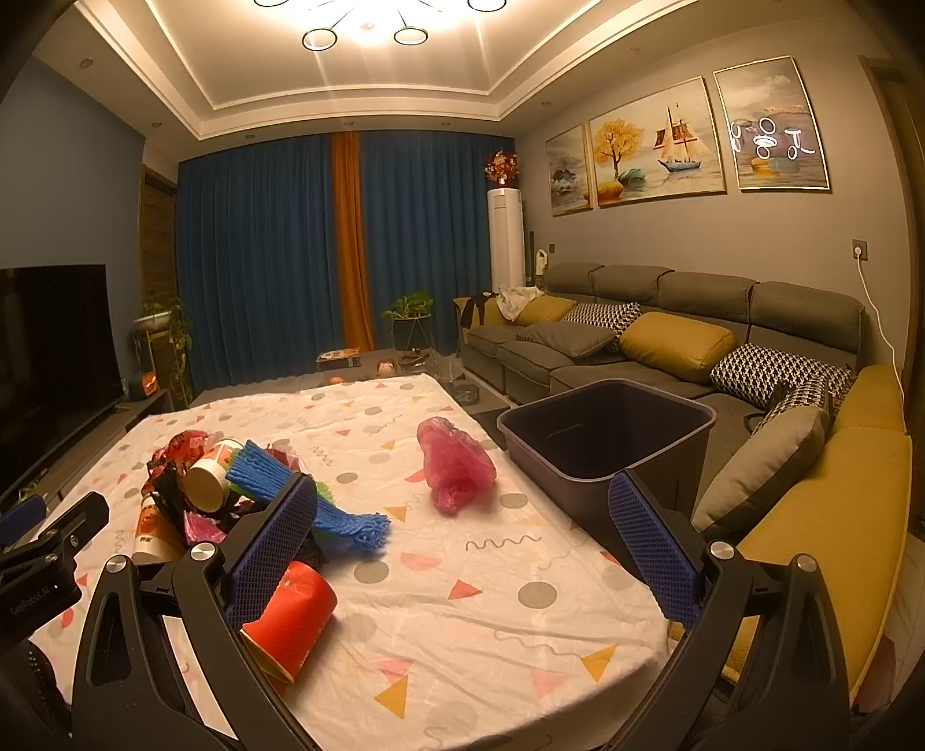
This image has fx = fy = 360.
what is distance of the grey bin seen at (607, 445) to the camera
[mm]
Answer: 547
Before the grasp: does the pink bag seen at (457, 465) fit within a 50 millimeters grip aperture?
Answer: nope
